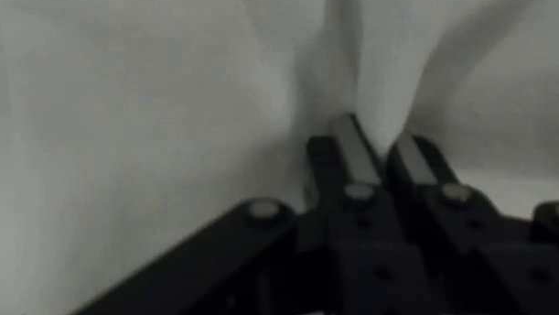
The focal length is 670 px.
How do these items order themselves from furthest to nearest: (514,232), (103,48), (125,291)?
(103,48), (514,232), (125,291)

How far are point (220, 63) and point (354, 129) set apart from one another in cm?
3.7

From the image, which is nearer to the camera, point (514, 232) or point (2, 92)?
point (514, 232)

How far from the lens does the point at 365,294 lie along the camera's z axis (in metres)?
0.10

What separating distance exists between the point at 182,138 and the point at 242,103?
1.8 cm

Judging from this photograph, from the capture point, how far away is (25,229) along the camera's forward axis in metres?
0.17

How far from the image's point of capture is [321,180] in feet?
0.47

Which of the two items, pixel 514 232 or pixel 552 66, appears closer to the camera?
pixel 514 232

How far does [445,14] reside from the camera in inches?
6.25

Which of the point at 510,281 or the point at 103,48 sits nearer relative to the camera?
the point at 510,281

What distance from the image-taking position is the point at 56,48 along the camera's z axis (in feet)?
0.53

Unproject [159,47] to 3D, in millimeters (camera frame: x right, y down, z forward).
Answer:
(-30, -27, 162)

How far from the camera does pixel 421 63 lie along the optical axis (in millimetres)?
161

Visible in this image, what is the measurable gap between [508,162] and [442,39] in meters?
0.04

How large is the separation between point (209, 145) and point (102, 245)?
0.04 metres

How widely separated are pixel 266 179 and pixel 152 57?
43 millimetres

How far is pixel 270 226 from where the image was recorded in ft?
0.39

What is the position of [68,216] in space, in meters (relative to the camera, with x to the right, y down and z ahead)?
(-0.054, 0.015, 0.172)

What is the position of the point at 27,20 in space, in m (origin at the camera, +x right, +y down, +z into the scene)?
(-0.062, -0.033, 0.159)

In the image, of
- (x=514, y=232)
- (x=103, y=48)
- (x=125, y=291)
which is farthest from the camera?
(x=103, y=48)

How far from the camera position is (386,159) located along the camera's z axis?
0.16 meters

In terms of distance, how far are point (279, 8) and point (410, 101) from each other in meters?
0.04

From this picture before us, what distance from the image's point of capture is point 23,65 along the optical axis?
0.16m
